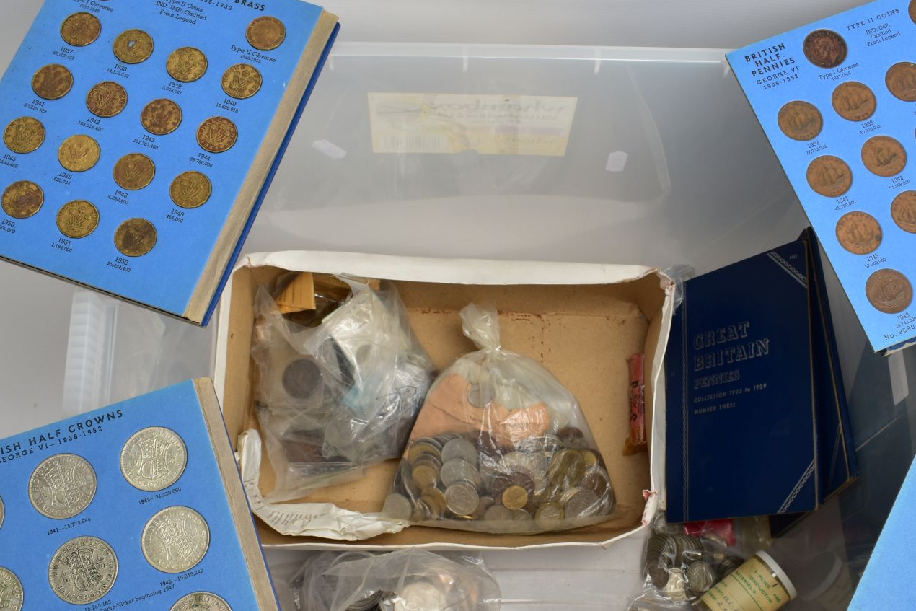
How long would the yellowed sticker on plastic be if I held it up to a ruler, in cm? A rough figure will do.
About 13 cm
